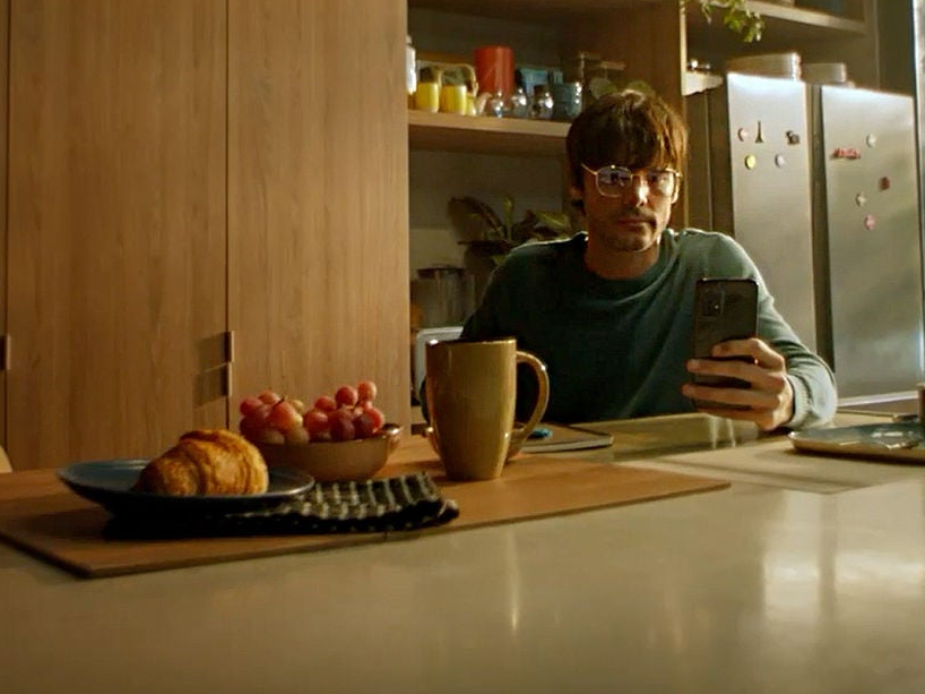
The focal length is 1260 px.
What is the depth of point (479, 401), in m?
1.15
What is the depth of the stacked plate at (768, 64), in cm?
407.0
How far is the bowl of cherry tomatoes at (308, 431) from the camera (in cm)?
110.8
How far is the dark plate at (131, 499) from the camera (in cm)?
89.3
